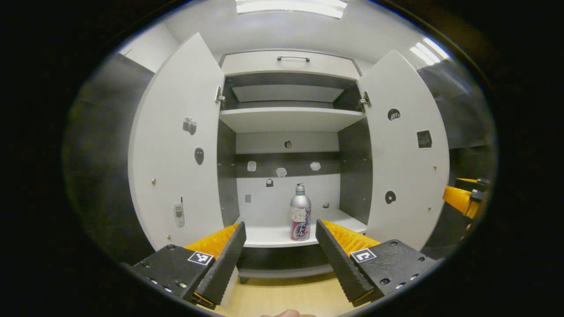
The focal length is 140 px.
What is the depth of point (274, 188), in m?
0.61
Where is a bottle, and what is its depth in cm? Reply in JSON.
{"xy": [300, 212], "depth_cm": 35.2}
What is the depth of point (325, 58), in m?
0.36
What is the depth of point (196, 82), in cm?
20.0
